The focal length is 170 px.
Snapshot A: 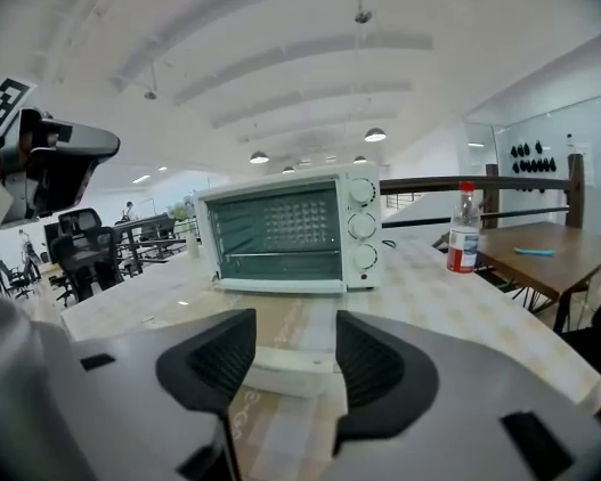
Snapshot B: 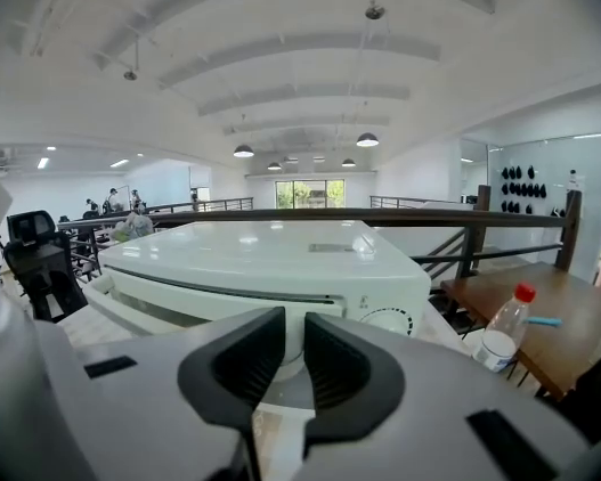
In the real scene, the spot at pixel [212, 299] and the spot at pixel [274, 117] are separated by 17 ft, point to point.
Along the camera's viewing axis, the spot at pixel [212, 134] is 14 ft out.
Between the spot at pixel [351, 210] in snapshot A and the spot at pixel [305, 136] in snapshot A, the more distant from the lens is the spot at pixel [305, 136] in snapshot A.
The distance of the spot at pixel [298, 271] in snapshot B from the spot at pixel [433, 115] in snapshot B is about 14 ft.
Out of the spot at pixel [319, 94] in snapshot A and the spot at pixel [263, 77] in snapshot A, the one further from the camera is the spot at pixel [319, 94] in snapshot A.
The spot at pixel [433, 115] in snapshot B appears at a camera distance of 8 ft.
